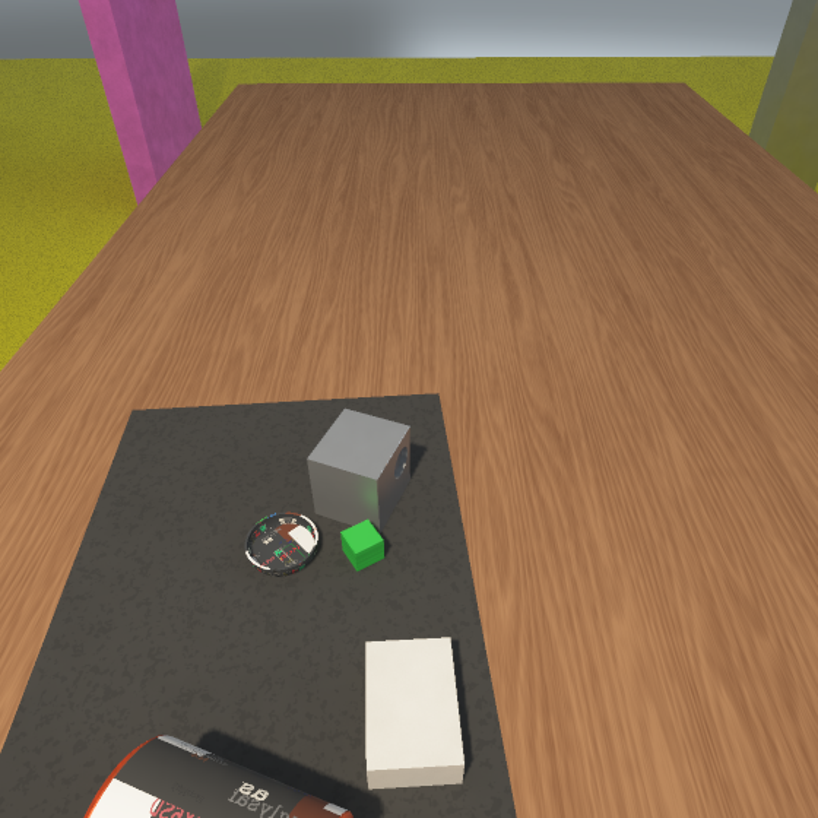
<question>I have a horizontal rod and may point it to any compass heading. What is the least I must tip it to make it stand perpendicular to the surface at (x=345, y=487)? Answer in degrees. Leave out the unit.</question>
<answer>0</answer>
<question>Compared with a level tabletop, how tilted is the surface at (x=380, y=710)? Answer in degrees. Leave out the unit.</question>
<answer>0</answer>
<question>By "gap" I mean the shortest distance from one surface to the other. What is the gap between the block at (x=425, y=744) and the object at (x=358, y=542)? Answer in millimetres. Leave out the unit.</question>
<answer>70</answer>
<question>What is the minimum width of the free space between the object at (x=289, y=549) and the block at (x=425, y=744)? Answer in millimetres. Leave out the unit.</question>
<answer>85</answer>
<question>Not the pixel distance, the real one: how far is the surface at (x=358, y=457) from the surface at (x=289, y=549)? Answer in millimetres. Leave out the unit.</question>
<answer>86</answer>
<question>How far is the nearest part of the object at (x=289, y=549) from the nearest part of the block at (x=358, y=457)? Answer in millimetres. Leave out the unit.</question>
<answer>14</answer>
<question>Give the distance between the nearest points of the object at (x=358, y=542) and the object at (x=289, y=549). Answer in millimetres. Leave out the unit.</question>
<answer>18</answer>
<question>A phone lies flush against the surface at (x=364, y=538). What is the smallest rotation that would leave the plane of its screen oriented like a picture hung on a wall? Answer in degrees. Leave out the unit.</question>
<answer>89</answer>
